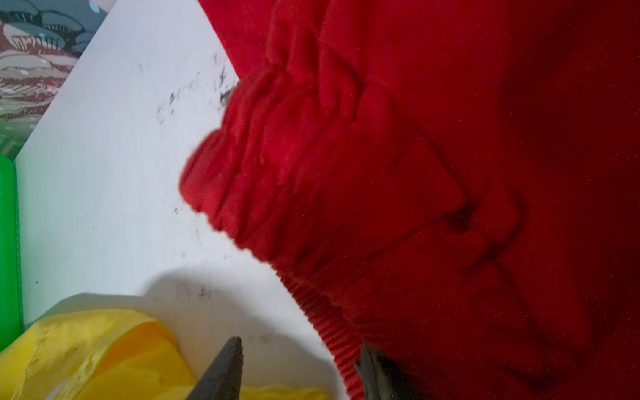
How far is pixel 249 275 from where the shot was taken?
0.135 m

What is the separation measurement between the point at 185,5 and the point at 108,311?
0.733 ft

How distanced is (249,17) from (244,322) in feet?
0.484

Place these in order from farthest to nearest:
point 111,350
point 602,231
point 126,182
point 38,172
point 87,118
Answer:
point 38,172 → point 87,118 → point 126,182 → point 111,350 → point 602,231

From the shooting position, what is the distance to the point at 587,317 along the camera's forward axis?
6.9cm

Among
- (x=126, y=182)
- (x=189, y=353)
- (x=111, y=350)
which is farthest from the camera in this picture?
(x=126, y=182)

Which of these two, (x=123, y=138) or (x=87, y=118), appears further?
(x=87, y=118)

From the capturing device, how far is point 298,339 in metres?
0.119

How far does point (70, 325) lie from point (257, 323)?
8.03 inches

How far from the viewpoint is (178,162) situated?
0.551 ft

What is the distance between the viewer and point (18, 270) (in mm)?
362

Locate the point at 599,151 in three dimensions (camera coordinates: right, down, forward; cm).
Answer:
(7.1, -1.1, 7.0)

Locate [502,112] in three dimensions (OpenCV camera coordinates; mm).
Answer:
(52, -23, 77)

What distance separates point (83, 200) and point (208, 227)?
0.203 m

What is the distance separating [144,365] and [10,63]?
0.406 metres

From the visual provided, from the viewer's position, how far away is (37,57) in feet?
0.961

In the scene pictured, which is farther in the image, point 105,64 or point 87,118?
point 87,118

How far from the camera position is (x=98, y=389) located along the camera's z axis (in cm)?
12.1

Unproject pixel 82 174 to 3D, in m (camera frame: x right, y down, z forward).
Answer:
(-0.249, -0.024, 0.251)

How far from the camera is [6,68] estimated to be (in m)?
0.297

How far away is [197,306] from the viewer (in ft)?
0.514

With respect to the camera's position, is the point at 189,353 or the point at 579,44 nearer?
the point at 579,44

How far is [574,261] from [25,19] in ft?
1.521
